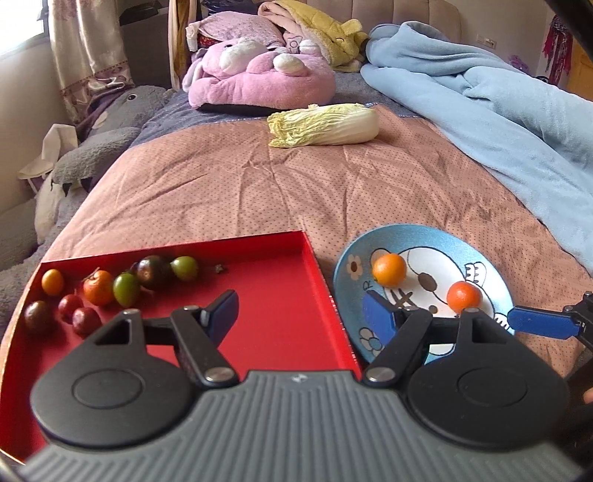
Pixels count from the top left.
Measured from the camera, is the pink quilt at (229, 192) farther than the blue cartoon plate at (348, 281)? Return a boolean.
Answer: true
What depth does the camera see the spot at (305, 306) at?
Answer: 10.3 inches
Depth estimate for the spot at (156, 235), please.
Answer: 12.5 inches
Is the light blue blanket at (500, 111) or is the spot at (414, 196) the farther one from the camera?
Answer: the light blue blanket at (500, 111)
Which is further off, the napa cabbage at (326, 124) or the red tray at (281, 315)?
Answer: the napa cabbage
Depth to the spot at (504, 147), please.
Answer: 16.2 inches
